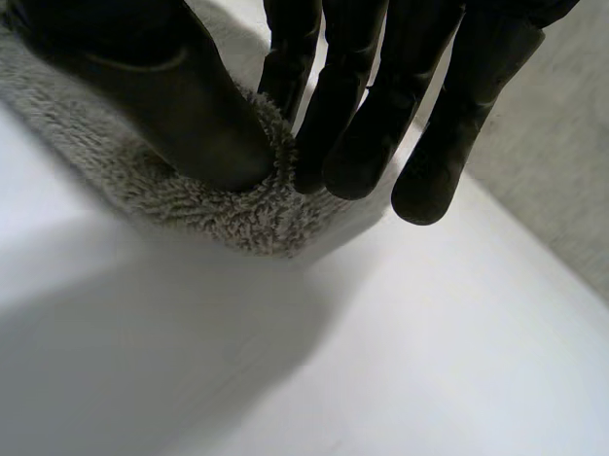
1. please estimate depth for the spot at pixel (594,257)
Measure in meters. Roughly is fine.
about 0.54 meters
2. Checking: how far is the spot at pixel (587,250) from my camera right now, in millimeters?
about 546 millimeters
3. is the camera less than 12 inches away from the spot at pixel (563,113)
no
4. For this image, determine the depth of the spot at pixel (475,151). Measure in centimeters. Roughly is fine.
about 59 centimeters
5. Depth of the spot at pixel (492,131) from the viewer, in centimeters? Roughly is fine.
about 57 centimeters
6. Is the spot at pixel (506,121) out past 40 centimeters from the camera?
yes
